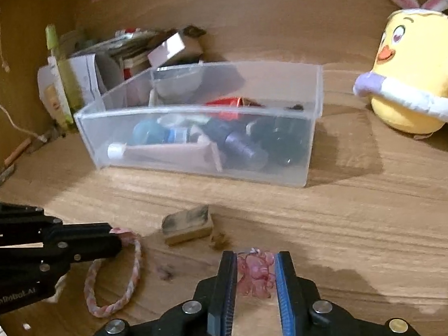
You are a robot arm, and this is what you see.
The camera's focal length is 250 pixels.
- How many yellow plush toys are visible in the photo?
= One plush toy
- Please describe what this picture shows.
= The picture shows a wooden surface holding a clear plastic bin of assorted items, a yellow plush toy, a worn block and a braided loop, with black grippers in the foreground, one of which is around a pink translucent object.
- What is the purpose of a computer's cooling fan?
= A cooling fan moves air through the computer to carry heat away from its components.
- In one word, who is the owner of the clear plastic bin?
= Unknown
